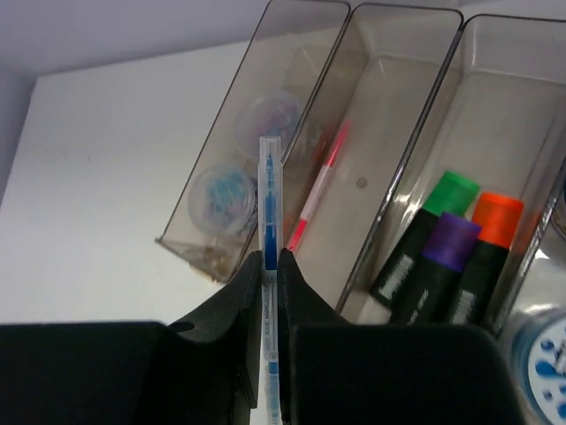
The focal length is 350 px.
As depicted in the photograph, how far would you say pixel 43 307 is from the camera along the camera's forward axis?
0.421m

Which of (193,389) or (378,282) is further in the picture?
(378,282)

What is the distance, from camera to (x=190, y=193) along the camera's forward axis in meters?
0.290

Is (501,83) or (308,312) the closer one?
(308,312)

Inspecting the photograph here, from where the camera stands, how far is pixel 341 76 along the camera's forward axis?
0.894ft

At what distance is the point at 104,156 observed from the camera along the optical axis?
1.430ft

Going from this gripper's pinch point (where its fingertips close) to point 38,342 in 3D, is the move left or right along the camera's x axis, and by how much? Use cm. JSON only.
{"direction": "left", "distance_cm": 1.8}

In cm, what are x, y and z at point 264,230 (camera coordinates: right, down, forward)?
(-0.7, 0.6, 12.9)

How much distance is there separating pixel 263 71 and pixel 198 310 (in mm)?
254

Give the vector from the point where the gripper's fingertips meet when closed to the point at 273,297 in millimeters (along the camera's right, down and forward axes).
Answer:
(1, 10, -24)

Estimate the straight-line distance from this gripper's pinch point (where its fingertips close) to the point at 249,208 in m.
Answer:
0.126

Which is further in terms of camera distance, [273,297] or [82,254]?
[82,254]

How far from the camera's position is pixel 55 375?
31 mm

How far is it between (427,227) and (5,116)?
25.06 inches

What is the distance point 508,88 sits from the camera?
0.252m

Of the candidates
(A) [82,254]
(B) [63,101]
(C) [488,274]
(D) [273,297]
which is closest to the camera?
(D) [273,297]

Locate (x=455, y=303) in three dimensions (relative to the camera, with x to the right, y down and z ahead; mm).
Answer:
(110, 57, 224)

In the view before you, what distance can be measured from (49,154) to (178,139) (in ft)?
0.783

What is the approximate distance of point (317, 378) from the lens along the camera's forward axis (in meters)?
0.030

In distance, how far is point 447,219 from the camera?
0.224 metres

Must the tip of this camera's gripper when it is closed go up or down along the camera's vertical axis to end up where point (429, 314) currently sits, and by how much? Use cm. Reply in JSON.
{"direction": "down", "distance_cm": 4.5}

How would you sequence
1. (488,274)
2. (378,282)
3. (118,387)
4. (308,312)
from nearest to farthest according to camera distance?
(118,387) → (308,312) → (488,274) → (378,282)

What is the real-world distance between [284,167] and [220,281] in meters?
0.097

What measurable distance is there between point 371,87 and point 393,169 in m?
0.078

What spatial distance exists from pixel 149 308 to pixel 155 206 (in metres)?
0.107

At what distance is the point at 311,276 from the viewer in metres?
0.287

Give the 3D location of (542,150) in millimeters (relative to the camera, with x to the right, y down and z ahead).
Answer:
(176, -44, 236)
